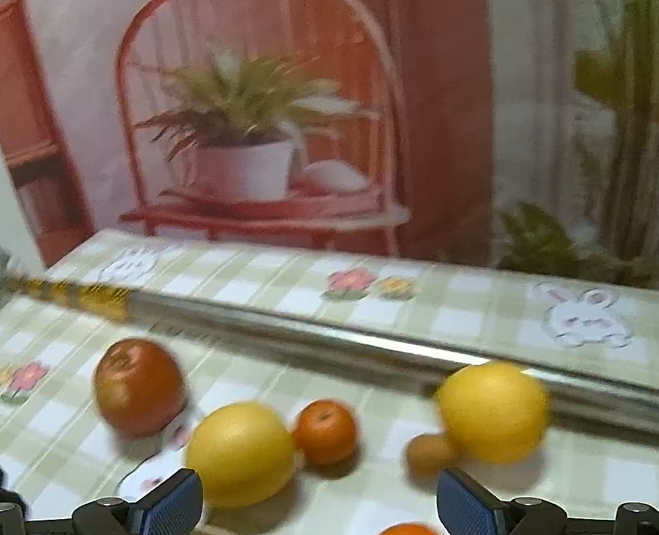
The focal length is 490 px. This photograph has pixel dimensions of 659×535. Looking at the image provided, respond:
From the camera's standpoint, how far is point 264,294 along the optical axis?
43.3cm

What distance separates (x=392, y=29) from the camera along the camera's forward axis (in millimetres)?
517

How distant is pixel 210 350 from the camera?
36.9 cm

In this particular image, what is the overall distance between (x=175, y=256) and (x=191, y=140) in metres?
0.222

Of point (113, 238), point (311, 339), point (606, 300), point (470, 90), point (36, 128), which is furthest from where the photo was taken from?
point (36, 128)

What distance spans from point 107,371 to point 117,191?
1.807 feet

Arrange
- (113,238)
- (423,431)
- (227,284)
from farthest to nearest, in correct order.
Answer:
(113,238) > (227,284) > (423,431)

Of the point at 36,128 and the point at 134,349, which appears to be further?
the point at 36,128

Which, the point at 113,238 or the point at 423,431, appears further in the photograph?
the point at 113,238

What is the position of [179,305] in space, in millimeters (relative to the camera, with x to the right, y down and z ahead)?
(-121, 28, 386)

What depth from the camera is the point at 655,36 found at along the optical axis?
0.413 metres

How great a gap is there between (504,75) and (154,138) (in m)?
0.480

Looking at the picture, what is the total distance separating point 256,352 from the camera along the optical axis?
0.360m

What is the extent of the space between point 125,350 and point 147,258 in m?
0.263

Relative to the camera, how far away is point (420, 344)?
304mm

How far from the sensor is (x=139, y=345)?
295 mm

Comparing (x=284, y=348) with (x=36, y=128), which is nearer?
(x=284, y=348)

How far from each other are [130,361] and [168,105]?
47.6cm

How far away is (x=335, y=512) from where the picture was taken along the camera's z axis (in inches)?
9.27

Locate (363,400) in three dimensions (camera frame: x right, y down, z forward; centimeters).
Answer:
(2.2, 8.4, 30.4)

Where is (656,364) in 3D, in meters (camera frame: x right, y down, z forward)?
(0.235, 0.059, 0.295)

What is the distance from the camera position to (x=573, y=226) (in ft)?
1.847

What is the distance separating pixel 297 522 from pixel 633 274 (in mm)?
529
